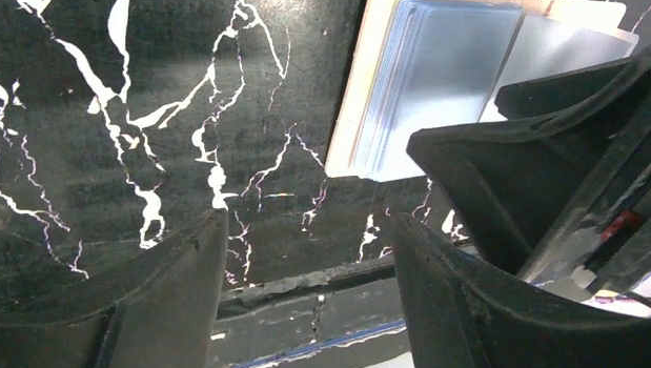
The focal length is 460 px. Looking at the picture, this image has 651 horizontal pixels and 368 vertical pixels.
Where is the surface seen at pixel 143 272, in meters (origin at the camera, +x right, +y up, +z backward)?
(-0.037, -0.018, -0.091)

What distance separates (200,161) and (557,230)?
0.152m

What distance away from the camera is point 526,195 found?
6.50 inches

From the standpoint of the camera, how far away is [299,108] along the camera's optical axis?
0.708 ft

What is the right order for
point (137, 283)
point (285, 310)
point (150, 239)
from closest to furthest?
point (137, 283), point (150, 239), point (285, 310)

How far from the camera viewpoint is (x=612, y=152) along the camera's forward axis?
119mm

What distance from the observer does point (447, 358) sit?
9.1 cm

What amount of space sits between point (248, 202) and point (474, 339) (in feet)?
0.587

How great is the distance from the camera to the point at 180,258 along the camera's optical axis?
0.102 m

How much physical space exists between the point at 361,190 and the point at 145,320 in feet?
0.647

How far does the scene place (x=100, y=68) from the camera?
0.170 m

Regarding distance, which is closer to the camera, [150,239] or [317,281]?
[150,239]

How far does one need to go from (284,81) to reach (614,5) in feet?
0.630

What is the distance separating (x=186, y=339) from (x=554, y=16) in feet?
0.766

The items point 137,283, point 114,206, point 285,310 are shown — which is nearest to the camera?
point 137,283

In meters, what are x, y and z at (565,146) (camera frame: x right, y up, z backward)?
(0.074, 0.012, -0.141)

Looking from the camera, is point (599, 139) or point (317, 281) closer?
point (599, 139)

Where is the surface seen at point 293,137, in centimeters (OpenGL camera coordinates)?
(-1.6, 2.3, -22.6)

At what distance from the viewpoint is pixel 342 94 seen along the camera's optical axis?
0.220 metres

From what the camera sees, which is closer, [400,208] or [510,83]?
[510,83]

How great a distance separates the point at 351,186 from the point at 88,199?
0.137 m

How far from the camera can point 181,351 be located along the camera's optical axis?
0.336ft

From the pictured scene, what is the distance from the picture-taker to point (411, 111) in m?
0.225
